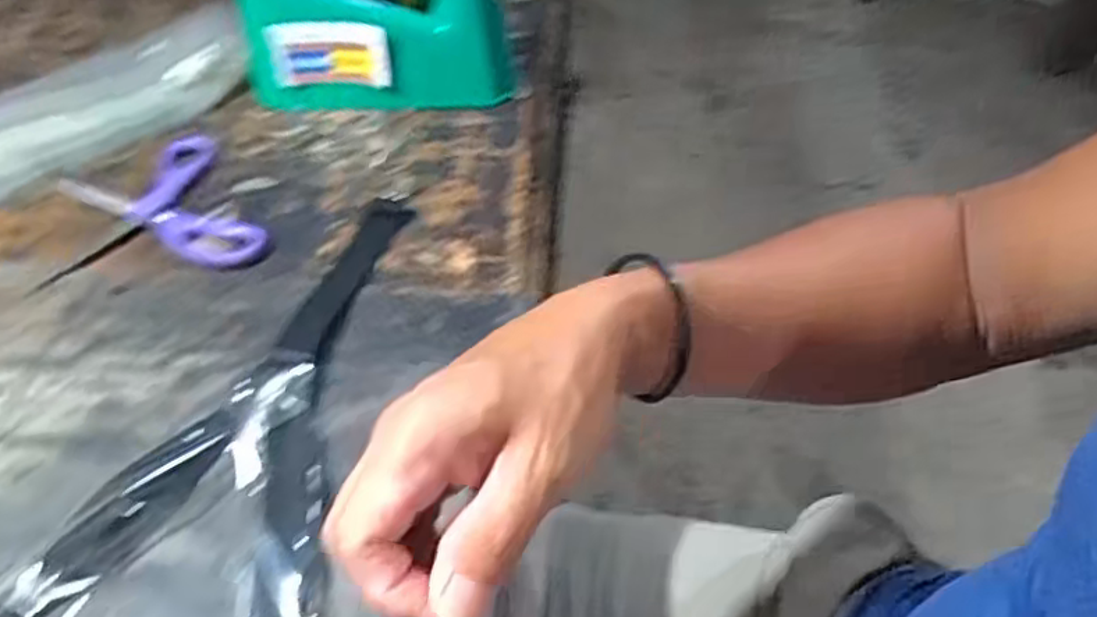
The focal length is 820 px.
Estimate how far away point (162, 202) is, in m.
0.559
